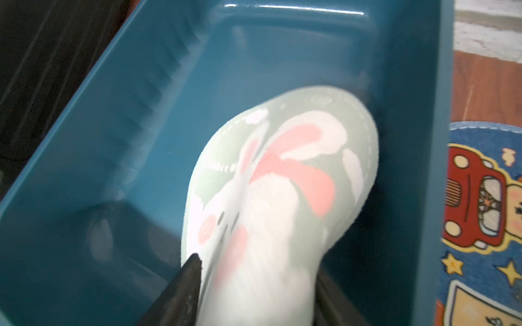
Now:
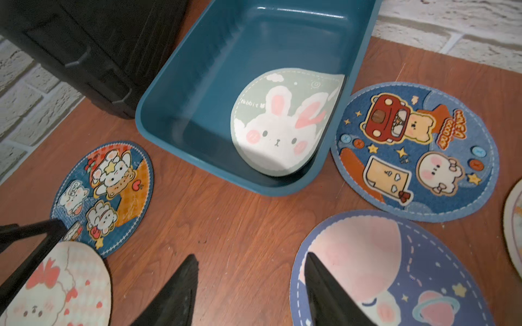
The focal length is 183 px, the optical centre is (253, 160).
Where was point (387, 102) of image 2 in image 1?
[459, 162]
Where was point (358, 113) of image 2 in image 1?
hidden
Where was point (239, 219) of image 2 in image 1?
out of view
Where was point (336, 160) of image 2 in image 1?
hidden
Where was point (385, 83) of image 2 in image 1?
[449, 126]
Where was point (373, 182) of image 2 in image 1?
out of view
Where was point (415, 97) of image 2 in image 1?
[508, 151]
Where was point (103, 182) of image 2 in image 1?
out of view
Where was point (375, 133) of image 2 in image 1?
[450, 228]
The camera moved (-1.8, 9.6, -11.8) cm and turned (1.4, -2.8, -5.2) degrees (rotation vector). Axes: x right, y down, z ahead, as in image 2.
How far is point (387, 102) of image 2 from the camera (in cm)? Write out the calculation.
In image 1: (459, 162)
Lens distortion: small
Without the rotation = (459, 162) rotated by (-1.4, 2.8, 5.2) degrees = (480, 187)
Disparity in x = 480 - 387 = 93 px
Pixels from centre = 480 - 253 = 227 px
Depth = (focal length * move right - pixels from centre * move ahead) / disparity = (183 * (-1.8) - 227 * (-11.8)) / 93 = (-329.4 - (-2678.6)) / 93 = 2349.2 / 93 = 25.3 cm
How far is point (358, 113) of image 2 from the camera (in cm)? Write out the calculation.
In image 1: hidden, so can't triangulate
Depth ~ 25.7 cm
